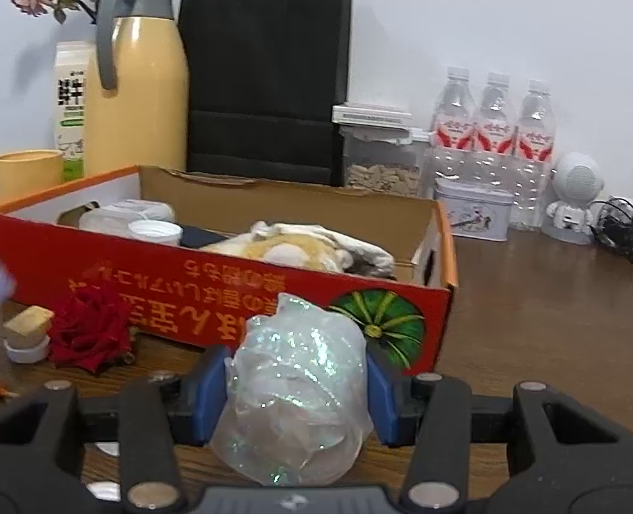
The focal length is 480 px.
Say the depth of the surface at (9, 59). I need it in cm. Roughly is fine.
It's about 80cm away.
Tell which is farther away: the surface at (82, 271) or the surface at (408, 2).
Probably the surface at (408, 2).
How far is the surface at (158, 176) from where the picture was taken (cm)? Roughly is fine.
About 50cm from the camera.
Pick the nearer of the surface at (126, 432) and the surface at (566, 221).
Pretty sure it's the surface at (126, 432).
From where this photo was taken, how far away is the surface at (564, 22) (cm)? Roughly is fine.
It's roughly 61cm from the lens.
The surface at (82, 271) and the surface at (9, 59): distance (cm)? Roughly is fine.
Around 84cm, point to point.
Can you estimate how far the surface at (566, 221) is from the surface at (564, 22) (cm)? Roughly is fine.
I'd say 31cm.
